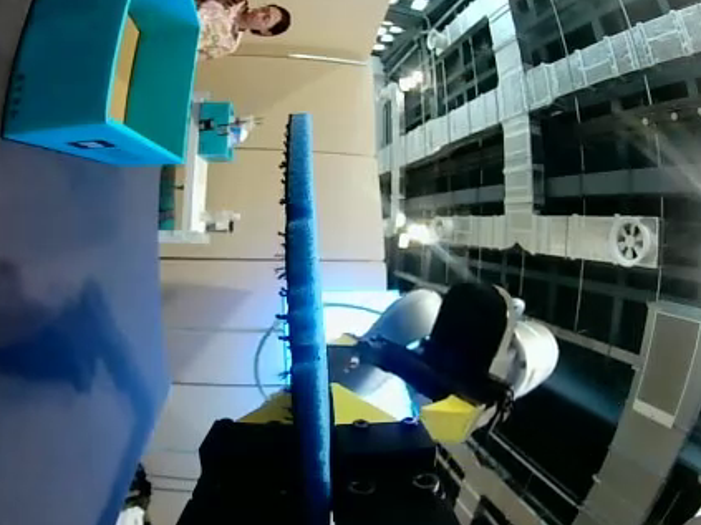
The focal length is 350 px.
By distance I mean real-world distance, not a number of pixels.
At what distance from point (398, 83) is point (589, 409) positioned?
6.151 m

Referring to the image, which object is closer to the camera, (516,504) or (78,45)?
(78,45)

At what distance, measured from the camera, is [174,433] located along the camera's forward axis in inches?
77.04

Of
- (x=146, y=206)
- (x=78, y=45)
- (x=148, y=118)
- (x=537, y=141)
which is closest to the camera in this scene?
(x=78, y=45)

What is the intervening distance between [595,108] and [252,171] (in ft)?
12.420

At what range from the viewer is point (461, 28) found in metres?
4.422

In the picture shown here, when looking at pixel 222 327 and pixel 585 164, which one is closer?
pixel 222 327

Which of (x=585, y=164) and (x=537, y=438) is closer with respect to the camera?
(x=585, y=164)

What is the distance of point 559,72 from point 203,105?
3850mm

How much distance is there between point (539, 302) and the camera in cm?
408.4

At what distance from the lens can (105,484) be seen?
40.7 cm

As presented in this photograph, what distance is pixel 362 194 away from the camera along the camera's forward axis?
2.435m

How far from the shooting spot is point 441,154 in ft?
18.087

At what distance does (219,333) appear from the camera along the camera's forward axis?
2.091 meters

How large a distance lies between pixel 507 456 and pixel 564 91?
4853 mm

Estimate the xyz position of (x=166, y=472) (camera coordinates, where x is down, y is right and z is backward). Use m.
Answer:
(1.519, -1.267, -1.911)

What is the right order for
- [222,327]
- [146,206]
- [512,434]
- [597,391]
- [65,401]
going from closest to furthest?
[65,401], [146,206], [222,327], [597,391], [512,434]

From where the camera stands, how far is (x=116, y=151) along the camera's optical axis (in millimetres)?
389

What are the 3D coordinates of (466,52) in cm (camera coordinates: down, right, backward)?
(-333.0, 192.7, -467.1)

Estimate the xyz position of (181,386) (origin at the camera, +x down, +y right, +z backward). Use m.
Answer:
(0.822, -1.084, -1.992)

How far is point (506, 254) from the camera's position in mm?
4617

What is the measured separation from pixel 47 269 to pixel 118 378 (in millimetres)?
330

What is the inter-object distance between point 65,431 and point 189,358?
184.5 centimetres
